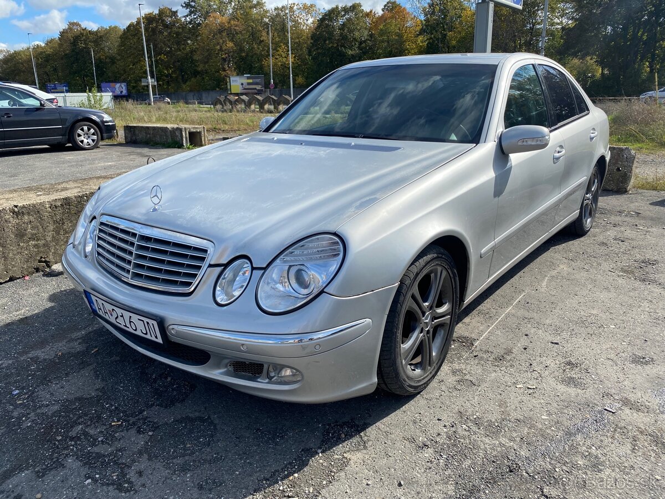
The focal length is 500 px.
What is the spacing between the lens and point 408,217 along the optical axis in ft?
7.19

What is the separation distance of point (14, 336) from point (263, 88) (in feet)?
190

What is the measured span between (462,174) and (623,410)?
4.45 ft

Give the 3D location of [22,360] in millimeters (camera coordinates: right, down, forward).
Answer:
(-1769, 635, 2883)

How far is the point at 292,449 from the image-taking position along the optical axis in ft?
7.08

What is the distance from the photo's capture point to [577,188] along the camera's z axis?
4.14 m

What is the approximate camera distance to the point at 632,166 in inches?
266

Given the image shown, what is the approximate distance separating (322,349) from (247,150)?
5.59 ft

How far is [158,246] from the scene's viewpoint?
2242 millimetres

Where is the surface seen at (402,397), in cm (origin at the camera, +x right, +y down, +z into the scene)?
(34, 73, 248)

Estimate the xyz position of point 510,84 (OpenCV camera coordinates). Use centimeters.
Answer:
(114, -106, 324)

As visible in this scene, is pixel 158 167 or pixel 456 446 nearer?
pixel 456 446

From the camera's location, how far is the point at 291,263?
196 centimetres

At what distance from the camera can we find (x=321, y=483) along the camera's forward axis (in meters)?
1.97

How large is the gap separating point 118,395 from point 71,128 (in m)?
10.7

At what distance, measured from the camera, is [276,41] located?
72625 millimetres

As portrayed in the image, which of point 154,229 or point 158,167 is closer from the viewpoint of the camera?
point 154,229

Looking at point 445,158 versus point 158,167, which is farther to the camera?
point 158,167

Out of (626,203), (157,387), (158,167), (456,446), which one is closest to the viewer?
(456,446)

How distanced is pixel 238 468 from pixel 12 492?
0.86m

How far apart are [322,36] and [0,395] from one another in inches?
2492

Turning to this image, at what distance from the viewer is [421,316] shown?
2.38 meters

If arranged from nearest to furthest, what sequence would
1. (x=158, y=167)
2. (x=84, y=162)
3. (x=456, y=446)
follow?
(x=456, y=446), (x=158, y=167), (x=84, y=162)
